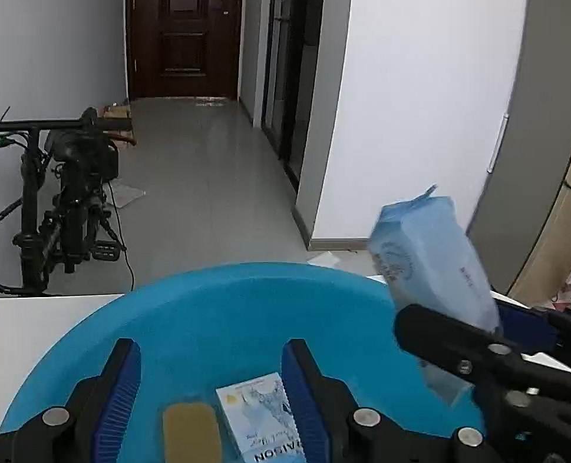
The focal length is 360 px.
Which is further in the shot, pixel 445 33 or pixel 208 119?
pixel 208 119

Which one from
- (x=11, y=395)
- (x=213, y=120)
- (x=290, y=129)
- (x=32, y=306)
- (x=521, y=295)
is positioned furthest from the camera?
(x=213, y=120)

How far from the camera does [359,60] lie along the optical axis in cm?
128.2

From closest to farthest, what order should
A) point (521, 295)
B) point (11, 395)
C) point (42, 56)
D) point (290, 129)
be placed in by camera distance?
1. point (11, 395)
2. point (42, 56)
3. point (521, 295)
4. point (290, 129)

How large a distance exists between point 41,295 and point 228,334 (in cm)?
68.2

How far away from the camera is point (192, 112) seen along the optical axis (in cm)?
337.7

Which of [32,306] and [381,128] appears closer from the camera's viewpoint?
[32,306]

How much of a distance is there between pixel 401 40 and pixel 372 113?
34.1 cm

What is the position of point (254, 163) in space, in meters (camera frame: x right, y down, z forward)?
(-0.205, -0.471, 2.491)

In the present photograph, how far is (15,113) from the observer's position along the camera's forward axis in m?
1.067

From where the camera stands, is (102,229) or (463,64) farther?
(102,229)

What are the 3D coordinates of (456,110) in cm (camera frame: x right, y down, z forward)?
(81.8, -55.6, 148.8)

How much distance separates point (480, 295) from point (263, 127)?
316.4 centimetres

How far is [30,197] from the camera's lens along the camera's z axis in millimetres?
620

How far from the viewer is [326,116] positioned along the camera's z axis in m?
1.492

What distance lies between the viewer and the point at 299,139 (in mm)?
2266

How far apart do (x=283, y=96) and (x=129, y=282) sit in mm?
1737

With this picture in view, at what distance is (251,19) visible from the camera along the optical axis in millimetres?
3047

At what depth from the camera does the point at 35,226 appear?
65.5cm

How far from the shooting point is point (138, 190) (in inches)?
76.75

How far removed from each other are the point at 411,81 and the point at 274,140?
149.4cm

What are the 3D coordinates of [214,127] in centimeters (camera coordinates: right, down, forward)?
(-59.7, -91.8, 303.7)

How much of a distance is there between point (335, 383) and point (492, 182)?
1.986 m
